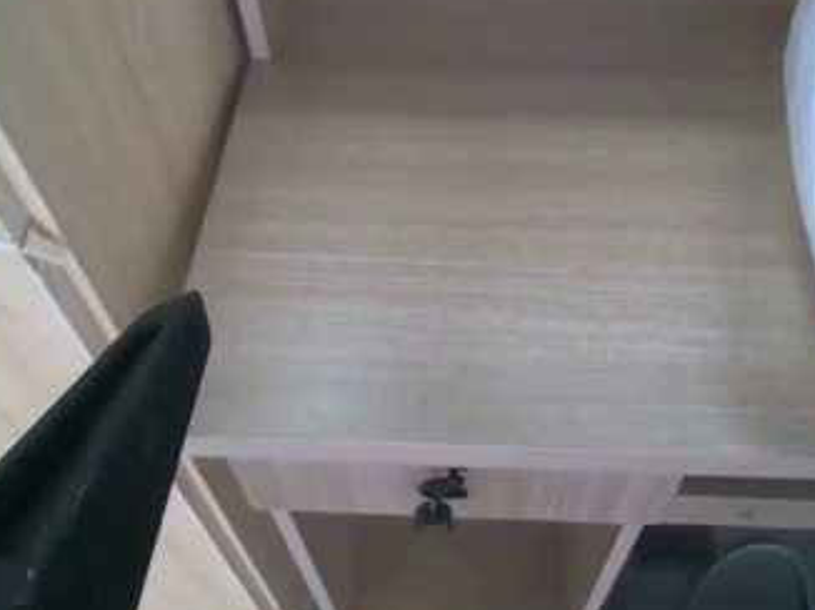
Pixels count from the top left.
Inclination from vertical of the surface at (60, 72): 1°
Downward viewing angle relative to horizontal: 53°
